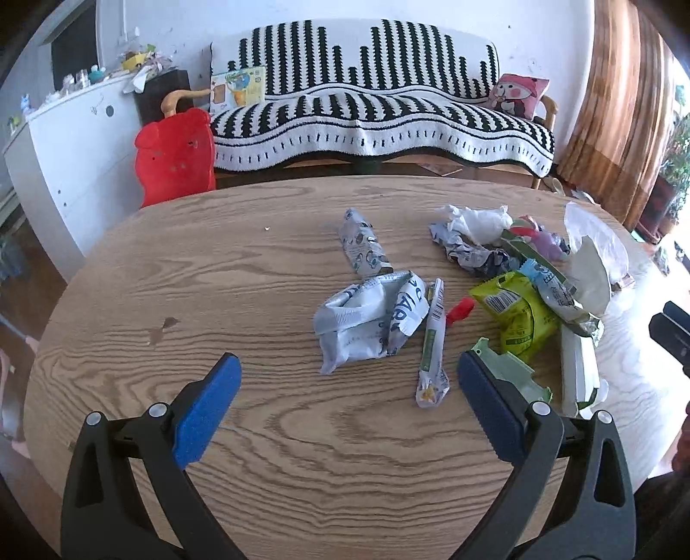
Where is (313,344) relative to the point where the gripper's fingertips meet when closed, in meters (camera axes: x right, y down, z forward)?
(-0.027, 0.019, 0.083)

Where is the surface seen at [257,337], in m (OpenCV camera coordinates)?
(-0.077, 0.051, 0.218)

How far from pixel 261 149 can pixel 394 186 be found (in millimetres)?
618

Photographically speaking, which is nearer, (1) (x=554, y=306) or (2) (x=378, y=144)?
(1) (x=554, y=306)

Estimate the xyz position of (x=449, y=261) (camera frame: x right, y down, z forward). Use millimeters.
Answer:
(114, -20, 278)

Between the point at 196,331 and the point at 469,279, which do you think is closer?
the point at 196,331

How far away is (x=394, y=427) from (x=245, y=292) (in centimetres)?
18.6

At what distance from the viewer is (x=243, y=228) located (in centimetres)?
32.7

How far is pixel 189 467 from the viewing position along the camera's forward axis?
0.14 m

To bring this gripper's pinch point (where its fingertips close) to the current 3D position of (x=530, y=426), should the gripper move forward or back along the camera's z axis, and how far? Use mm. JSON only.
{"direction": "back", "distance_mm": 73}

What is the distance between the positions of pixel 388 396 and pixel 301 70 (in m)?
1.41

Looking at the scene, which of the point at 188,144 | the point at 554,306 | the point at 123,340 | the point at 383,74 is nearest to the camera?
the point at 554,306

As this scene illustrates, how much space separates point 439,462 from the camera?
0.474 ft

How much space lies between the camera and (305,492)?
13.3cm

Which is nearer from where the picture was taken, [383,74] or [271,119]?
[271,119]

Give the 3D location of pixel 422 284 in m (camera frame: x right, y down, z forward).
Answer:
(0.064, 0.004, 0.217)

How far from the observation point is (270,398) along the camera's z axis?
0.18 metres

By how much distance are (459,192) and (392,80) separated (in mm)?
1077

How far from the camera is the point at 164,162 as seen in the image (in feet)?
2.31

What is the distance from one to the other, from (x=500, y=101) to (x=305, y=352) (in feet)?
4.45

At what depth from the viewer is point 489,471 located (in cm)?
13.3

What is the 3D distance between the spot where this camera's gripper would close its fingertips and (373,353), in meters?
0.06

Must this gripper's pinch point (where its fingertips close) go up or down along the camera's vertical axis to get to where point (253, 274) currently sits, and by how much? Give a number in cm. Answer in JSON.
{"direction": "up", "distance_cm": 4.0}

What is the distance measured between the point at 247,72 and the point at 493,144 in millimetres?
1179

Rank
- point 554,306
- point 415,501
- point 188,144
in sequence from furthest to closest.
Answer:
1. point 188,144
2. point 554,306
3. point 415,501

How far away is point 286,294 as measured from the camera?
0.25 meters

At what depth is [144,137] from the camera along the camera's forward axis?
628mm
